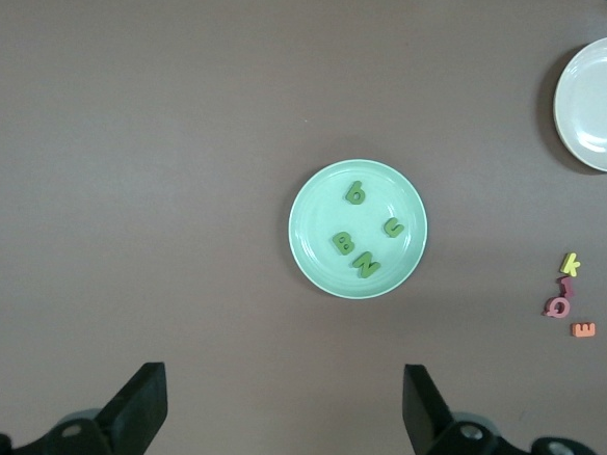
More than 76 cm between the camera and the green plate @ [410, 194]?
no
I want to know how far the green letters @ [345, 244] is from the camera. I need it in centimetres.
59.0 cm.
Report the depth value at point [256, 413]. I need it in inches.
It's roughly 23.8 in from the lens.
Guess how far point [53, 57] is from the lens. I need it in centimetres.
Looks like 57.1 cm.
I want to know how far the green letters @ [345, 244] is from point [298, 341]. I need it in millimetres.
Approximately 162 mm.
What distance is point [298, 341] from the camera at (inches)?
23.7 in, roughly.
